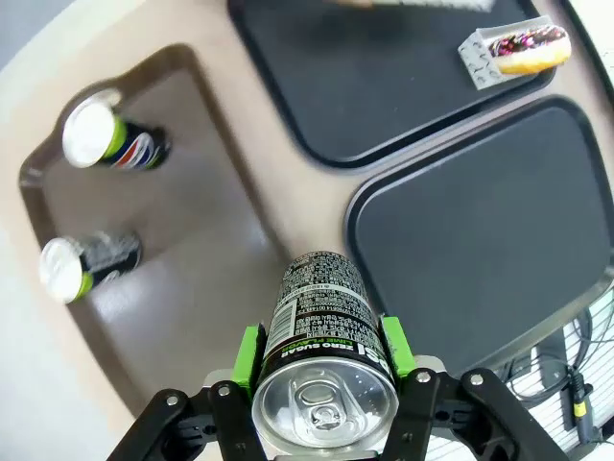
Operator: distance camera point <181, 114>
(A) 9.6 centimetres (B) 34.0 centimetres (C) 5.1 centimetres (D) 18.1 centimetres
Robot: B
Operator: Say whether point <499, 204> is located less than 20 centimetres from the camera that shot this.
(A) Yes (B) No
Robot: B
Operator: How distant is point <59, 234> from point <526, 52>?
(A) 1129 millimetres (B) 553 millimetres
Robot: B
